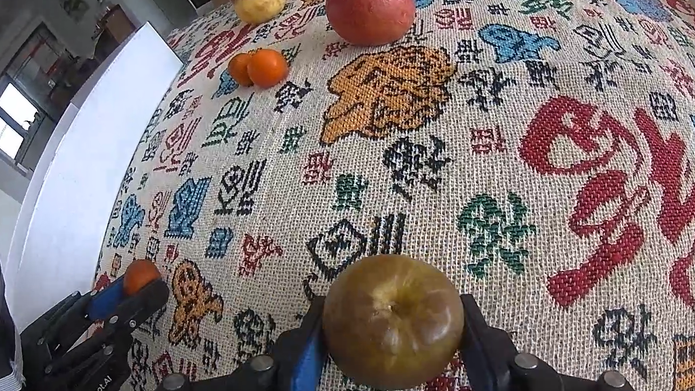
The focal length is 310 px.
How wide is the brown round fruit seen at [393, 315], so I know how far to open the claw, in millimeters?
46 mm
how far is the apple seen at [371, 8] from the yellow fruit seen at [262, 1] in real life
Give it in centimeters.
20.3 cm
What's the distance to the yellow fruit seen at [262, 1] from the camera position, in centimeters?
26.4 cm
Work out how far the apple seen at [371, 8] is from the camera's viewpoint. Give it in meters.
0.167 m
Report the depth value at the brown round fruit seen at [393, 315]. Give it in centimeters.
9.0 cm
